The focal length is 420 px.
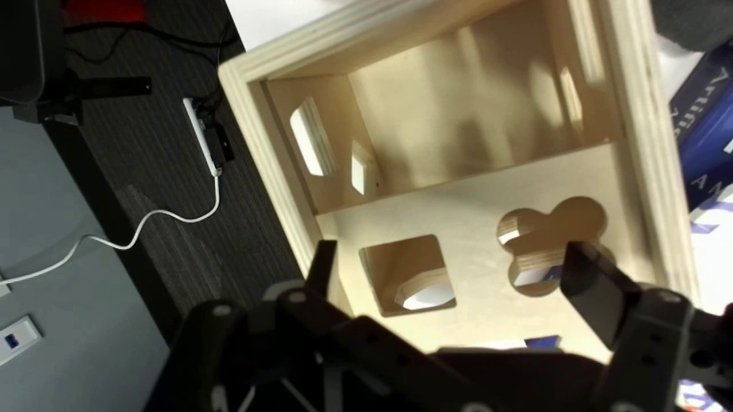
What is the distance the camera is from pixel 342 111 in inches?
9.60

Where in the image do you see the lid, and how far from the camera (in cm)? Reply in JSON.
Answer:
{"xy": [469, 198], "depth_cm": 16.0}

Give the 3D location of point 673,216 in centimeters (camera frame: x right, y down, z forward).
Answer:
(9.9, 0.3, 13.8)

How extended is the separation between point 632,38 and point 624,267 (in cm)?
7.7

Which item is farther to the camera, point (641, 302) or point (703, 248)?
point (703, 248)

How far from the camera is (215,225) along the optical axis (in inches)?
49.79

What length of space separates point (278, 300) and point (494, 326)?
0.099 metres

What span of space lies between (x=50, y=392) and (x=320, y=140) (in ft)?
3.952

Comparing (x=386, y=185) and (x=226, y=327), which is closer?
(x=226, y=327)

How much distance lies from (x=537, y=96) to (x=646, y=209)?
128 millimetres

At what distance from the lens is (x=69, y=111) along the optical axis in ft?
1.103

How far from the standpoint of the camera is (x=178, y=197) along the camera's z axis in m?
1.260

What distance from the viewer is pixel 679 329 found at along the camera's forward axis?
94mm

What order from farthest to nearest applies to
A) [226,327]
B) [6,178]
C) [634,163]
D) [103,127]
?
1. [103,127]
2. [6,178]
3. [634,163]
4. [226,327]

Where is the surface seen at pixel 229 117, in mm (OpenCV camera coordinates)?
(-380, -247, 1135)

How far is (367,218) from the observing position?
0.567 feet

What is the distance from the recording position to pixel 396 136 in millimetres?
279

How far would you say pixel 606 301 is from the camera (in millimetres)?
130
